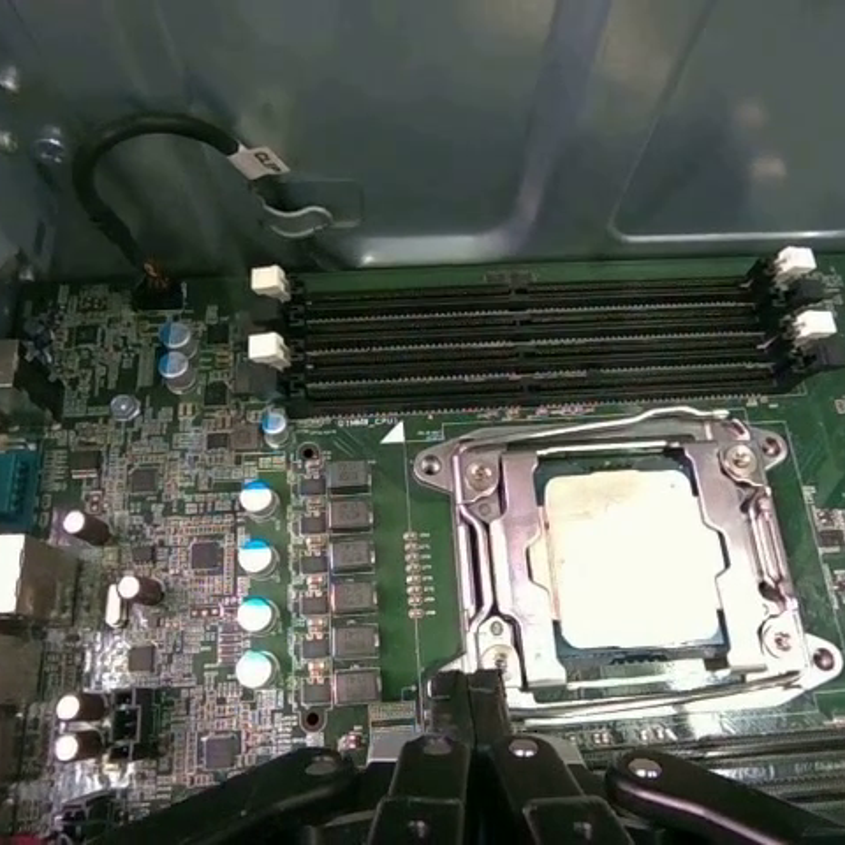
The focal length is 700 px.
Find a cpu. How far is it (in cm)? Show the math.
Position in the image: (639, 551)
Endpoints: (625, 471), (630, 647)
Span in pixels = sqrt((630 - 625)^2 + (647 - 471)^2) = 176 px
Physical span: about 4.4 cm
Depth = focal length * physical span / span in pixels = 700 * 4.4 / 176 = 17.5 cm
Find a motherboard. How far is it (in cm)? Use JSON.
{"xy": [198, 530], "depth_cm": 18.0}
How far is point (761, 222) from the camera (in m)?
0.204
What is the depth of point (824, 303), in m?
0.211
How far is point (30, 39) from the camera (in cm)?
13.3
